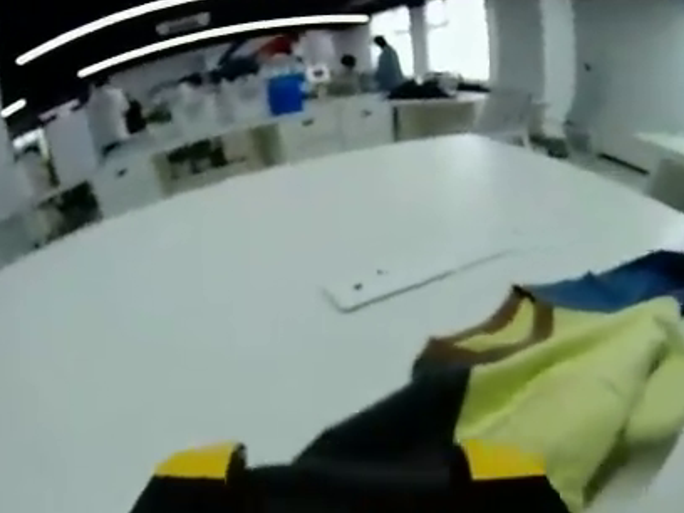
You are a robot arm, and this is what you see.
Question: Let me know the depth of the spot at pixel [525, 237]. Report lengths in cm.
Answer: ~43.6cm

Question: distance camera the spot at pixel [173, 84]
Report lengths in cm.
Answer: ~506.9cm

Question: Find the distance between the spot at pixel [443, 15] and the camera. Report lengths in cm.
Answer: ~452.2cm

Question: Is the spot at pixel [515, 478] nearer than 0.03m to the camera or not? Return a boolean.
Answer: False

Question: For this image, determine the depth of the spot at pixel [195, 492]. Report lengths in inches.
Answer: ~2.8in

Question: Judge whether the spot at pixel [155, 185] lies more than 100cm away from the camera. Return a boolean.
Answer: True

